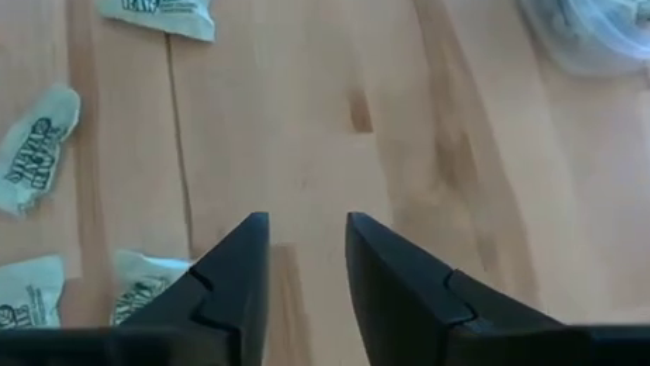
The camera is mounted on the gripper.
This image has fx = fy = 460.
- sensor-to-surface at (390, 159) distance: 21 centimetres.
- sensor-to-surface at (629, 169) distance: 23 centimetres.
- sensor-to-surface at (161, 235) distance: 18 centimetres.
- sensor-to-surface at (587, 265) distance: 22 centimetres.
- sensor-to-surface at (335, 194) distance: 20 centimetres.
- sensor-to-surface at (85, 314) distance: 17 centimetres.
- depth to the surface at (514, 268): 21 centimetres.
